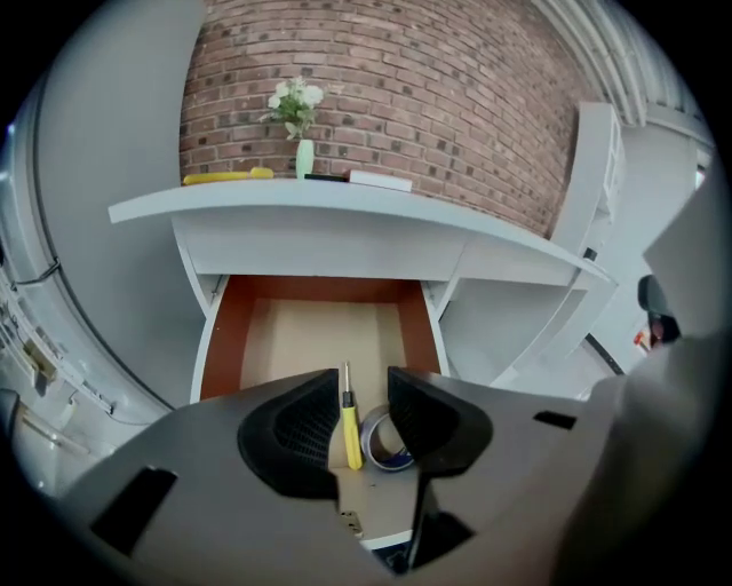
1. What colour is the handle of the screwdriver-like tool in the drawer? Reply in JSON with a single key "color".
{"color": "yellow"}
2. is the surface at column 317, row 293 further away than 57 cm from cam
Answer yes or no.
no
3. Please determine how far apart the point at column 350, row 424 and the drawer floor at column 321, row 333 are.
The distance is about 14.4 cm.
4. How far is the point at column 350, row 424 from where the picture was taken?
Around 19.8 cm.
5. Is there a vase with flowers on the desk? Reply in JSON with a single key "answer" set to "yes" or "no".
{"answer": "yes"}
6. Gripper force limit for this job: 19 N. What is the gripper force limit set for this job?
19 N
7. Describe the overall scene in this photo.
A wide-angle view looks past a two-fingered gripper at a white desk standing against a brick wall. One drawer is pulled open with a couple of items inside, and a vase of flowers and a few other objects sit on the desktop.
